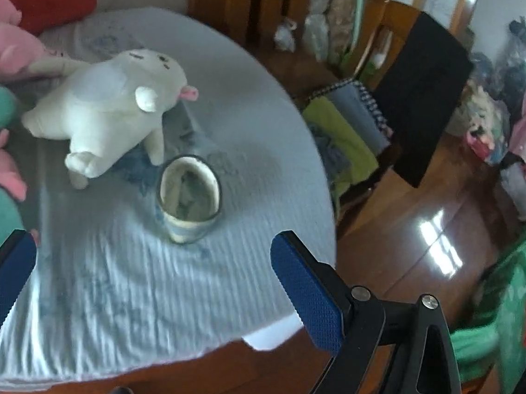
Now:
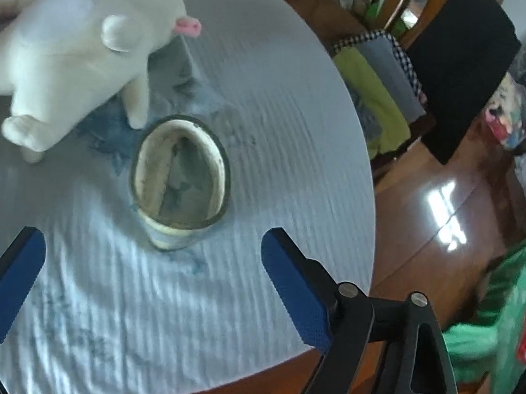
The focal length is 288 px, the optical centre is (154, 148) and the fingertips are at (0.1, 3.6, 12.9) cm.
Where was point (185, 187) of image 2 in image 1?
[191, 203]
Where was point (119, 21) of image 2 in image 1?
[153, 92]
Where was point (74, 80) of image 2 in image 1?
[119, 130]
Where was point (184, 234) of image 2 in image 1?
[194, 227]
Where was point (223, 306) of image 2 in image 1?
[223, 280]
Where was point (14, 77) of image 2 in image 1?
[72, 126]
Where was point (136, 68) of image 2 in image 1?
[155, 123]
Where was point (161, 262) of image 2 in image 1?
[178, 252]
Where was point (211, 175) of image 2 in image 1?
[208, 194]
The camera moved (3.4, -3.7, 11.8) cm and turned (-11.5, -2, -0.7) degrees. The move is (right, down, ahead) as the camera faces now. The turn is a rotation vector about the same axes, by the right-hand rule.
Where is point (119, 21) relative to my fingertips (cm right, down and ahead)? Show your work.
In image 1: (153, 92)
Lens distortion: too large to triangulate
Depth by eye ≈ 23.4 cm
Right of the camera ≈ -3.1 cm
Down from the camera ≈ -11.2 cm
Offset = (right, down, depth) - fingertips = (-3.1, -11.2, 23.4) - (0.1, 3.6, 12.9) = (-3.2, -14.8, 10.5) cm
Would the fingertips close on that exact spot? no
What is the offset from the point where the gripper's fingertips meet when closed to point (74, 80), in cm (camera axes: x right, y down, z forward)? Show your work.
In image 1: (119, 130)
Lens distortion: too large to triangulate
Depth by eye ≈ 22.0 cm
Right of the camera ≈ -6.4 cm
Down from the camera ≈ -5.5 cm
Offset = (right, down, depth) - fingertips = (-6.4, -5.5, 22.0) - (0.1, 3.6, 12.9) = (-6.5, -9.1, 9.1) cm
Would the fingertips close on that exact spot? no
